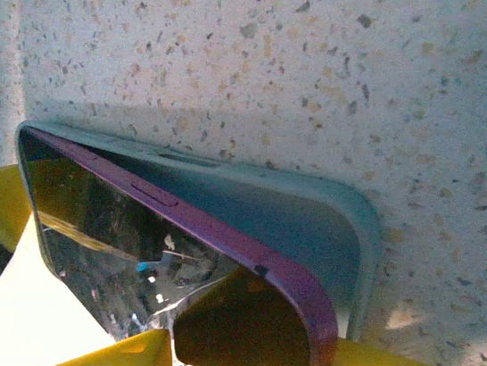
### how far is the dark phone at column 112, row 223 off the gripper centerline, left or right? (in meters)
0.040 m to the left

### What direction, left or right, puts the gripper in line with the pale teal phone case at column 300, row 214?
right

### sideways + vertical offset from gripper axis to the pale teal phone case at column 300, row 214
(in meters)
0.016 m to the right and 0.035 m up

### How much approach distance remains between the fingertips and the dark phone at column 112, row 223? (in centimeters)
3.5 cm

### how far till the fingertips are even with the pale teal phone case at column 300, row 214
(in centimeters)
1.0 cm

